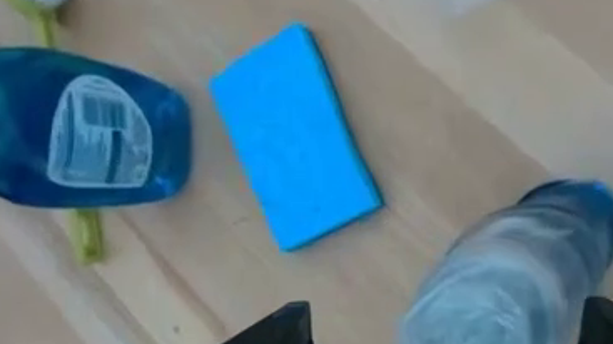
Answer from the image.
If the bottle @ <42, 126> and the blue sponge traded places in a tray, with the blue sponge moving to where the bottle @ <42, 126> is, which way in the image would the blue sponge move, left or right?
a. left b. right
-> a.
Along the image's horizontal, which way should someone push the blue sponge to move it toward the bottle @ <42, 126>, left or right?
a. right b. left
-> b.
